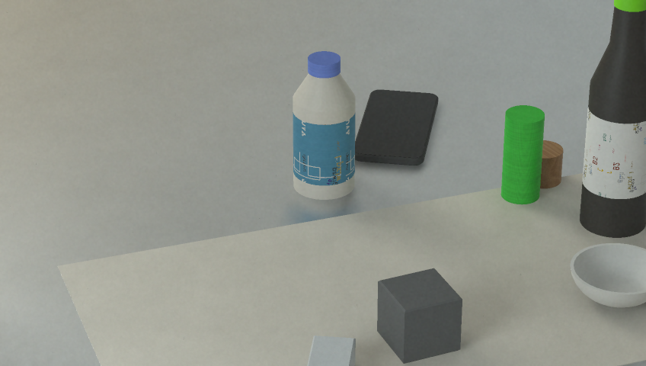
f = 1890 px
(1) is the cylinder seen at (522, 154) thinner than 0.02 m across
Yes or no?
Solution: No
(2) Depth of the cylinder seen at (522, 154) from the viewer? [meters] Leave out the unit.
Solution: 1.72
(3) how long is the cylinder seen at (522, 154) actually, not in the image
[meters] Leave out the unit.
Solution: 0.09
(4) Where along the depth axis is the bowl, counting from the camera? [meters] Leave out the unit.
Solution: 1.63
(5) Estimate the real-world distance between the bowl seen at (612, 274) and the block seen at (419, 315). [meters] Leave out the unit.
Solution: 0.22
